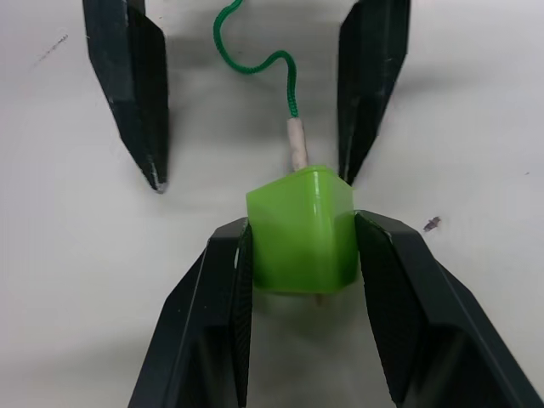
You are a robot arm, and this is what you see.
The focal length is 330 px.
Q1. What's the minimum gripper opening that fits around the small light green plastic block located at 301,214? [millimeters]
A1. approx. 28mm

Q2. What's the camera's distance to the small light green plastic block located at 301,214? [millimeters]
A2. approx. 83mm

